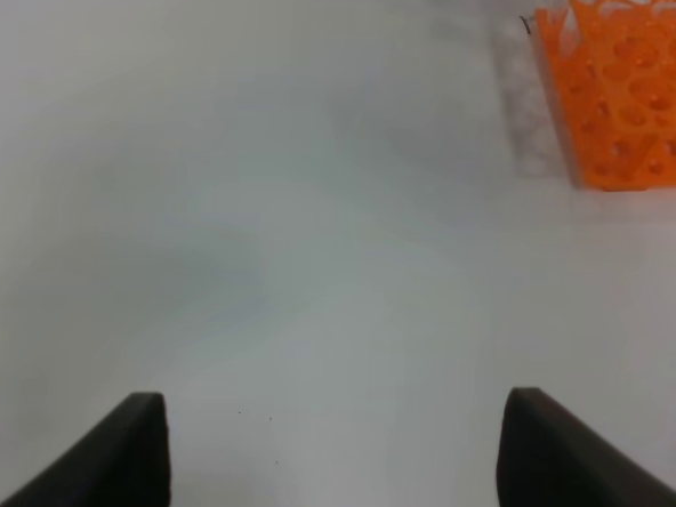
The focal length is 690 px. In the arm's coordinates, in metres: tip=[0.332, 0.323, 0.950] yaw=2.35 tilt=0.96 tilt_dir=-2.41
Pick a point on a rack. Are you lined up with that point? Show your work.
Rack: pixel (619, 95)
Where the gripper would land if it went straight down: below the image
Gap right in the image ≈ 0.191 m
Gap up in the image ≈ 0.267 m
Image right, in the arm's axes = (cos(yaw), sin(yaw)) = (cos(2.35), sin(2.35)) = (-0.703, 0.711)
Image up, in the arm's axes = (-sin(yaw), cos(yaw)) = (-0.711, -0.703)
Move = gap right × image right + gap up × image up = 0.191 × (-0.703, 0.711) + 0.267 × (-0.711, -0.703) = (-0.324, -0.052) m
Target = tip + move = (0.332, 0.323) + (-0.324, -0.052) = (0.008, 0.271) m
Distance to move = √((-0.324)² + (-0.052)²) = 0.328 m
Lined up (within 0.02 m)? 0.328 ≥ 0.02, so no
